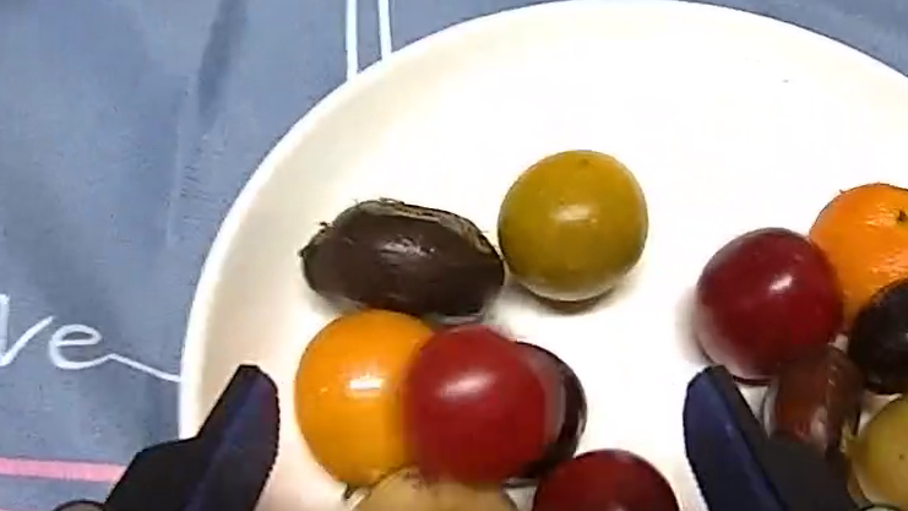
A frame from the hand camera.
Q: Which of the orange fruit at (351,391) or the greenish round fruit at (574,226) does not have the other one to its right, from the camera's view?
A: the greenish round fruit
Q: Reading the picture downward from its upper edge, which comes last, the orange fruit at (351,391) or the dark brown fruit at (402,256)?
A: the orange fruit
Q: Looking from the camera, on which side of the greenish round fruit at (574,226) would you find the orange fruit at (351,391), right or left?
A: left
